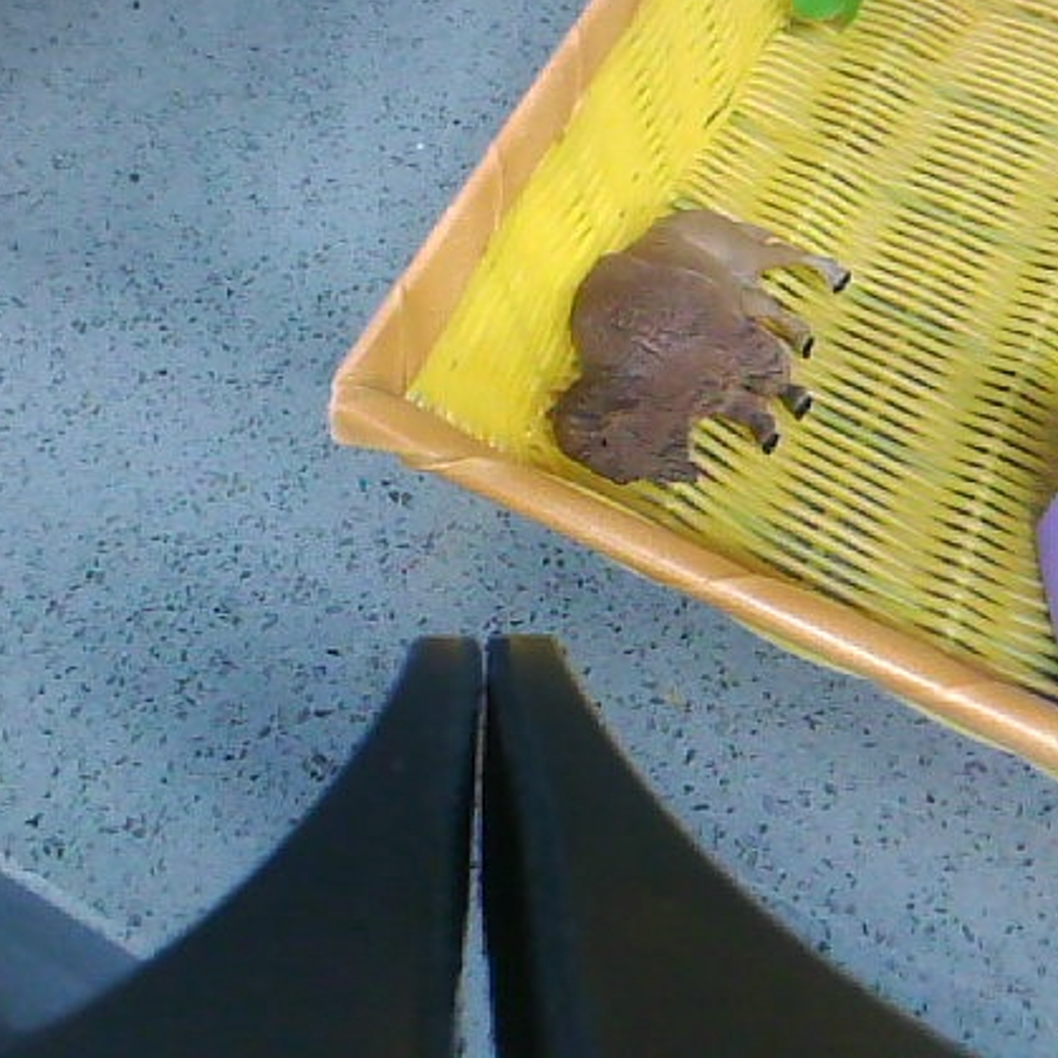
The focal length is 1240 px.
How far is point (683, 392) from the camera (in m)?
0.29
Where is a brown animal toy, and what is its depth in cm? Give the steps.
Position in the image: (683, 339)
Endpoints: (571, 318), (807, 392)
Size in the image = √((807 - 571)² + (392 - 318)²) = 247 px
True size ≈ 5.9 cm
Distance from the camera = focal length · true size / size in the image = 1240 · 5.9 / 247 = 29.6 cm
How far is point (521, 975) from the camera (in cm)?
7.4
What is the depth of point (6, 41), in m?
0.38
